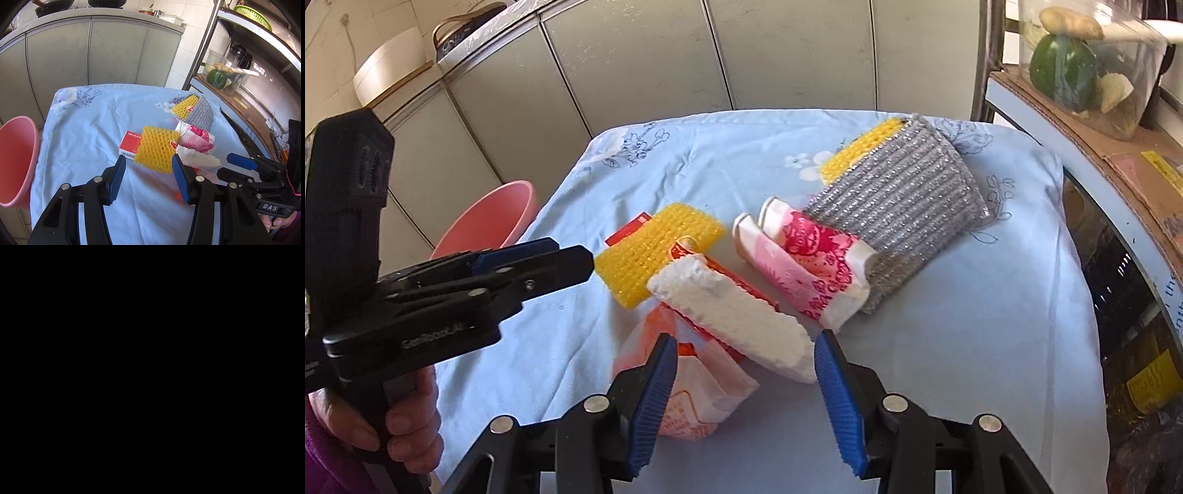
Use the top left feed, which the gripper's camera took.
Q1. Along the viewing direction, how far away is the spot at x=172, y=137 (millimeters)? Reply in plain English.
A1. Somewhere near 182 mm.

Q2. The spot at x=137, y=225 vs the spot at x=216, y=102, which is nearer the lens? Reply in plain English.
A2. The spot at x=137, y=225.

Q3. What depth does the camera see the light blue floral cloth at x=90, y=132 at (millimeters)? Reply in plain English.
A3. That's 198 mm.

Q4. Now find how far the light blue floral cloth at x=90, y=132 is from the spot at x=151, y=40. Use millimeters. Reply in plain English.
A4. Roughly 824 mm in a straight line.

Q5. The spot at x=150, y=134 vs the spot at x=120, y=200, which is nearer the lens? Reply in plain English.
A5. The spot at x=120, y=200 is nearer.

Q6. Estimate the distance between the camera and the spot at x=198, y=169. Use millimeters. Reply in plain English.
A6. 167 mm, roughly.

Q7. Could you estimate how far the spot at x=151, y=40 is from the camera (millimeters)? Reply in plain English.
A7. Maybe 681 mm.

Q8. So how far is the spot at x=216, y=102 from the spot at x=120, y=200 (millimeters)? Reply in plain English.
A8. Roughly 451 mm.

